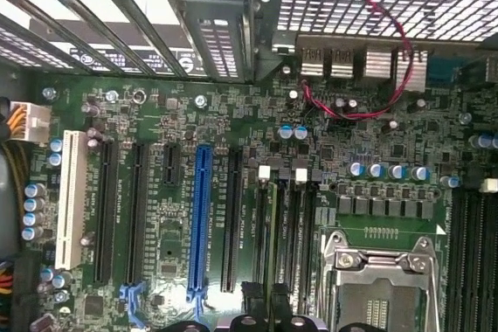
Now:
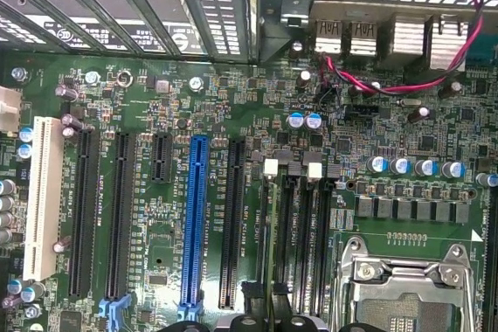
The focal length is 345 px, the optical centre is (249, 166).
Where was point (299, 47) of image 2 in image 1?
[287, 70]
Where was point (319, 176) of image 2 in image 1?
[305, 179]
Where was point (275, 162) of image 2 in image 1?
[268, 167]
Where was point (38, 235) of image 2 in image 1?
[68, 231]
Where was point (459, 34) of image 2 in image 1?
[419, 61]
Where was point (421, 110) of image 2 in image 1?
[391, 123]
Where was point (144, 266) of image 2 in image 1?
[157, 257]
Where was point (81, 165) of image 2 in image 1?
[103, 171]
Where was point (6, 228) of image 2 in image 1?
[39, 225]
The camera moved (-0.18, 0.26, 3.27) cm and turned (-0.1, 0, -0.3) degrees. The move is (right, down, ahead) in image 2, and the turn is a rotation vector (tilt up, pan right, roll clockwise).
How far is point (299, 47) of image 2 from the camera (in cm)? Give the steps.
In image 1: (287, 70)
Lens distortion: small
With the camera's turn undone = (287, 70) rotated by (0.1, 0, 0.3) degrees = (288, 70)
Parallax in y = 70 − 47 = 23 px
Pixels from centre = 70 − 166 = -96 px
Depth = (focal length × move down − pixels from centre × move ahead) ÷ parallax = (345 × 0.26 − (-96) × 3.27) ÷ 23 = (89.7 − (-313.92)) ÷ 23 = 403.62 ÷ 23 = 17.5 cm
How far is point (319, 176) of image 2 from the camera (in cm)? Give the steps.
In image 1: (305, 179)
Lens distortion: small
With the camera's turn undone = (305, 179) rotated by (0.1, 0, 0.3) degrees = (305, 179)
Parallax in x = 305 − 319 = -14 px
Pixels from centre = 305 − 249 = 56 px
Depth = (focal length × move right − pixels from centre × move ahead) ÷ parallax = (345 × (-0.18) − 56 × 3.27) ÷ (-14) = (-62.1 − 183.12) ÷ (-14) = -245.22 ÷ (-14) = 17.5 cm
